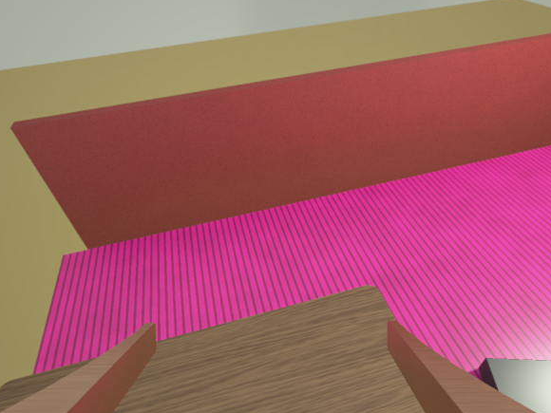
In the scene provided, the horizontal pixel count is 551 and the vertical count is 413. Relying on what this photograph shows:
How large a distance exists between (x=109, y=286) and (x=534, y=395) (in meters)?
0.56

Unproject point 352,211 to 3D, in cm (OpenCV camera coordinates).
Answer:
(13.9, 0.8, 63.2)

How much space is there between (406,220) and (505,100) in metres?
0.41

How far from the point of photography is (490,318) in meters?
0.47

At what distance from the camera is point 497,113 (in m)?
0.78

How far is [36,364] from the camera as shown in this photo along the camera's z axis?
0.46m

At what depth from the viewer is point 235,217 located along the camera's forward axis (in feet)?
2.10

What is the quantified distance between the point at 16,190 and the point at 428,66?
2.50 m

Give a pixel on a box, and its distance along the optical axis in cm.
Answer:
[534, 388], 37.4 cm

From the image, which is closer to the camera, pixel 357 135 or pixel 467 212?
pixel 467 212

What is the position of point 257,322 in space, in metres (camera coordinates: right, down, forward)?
(-0.024, 0.158, 0.484)

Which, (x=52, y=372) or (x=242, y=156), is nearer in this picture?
(x=52, y=372)

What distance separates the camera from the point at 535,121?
825 millimetres

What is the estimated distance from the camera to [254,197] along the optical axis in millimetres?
758

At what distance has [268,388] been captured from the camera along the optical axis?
0.42 metres

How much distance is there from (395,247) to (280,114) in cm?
30.8

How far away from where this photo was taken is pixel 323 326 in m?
0.47

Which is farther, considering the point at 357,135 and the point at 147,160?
the point at 357,135
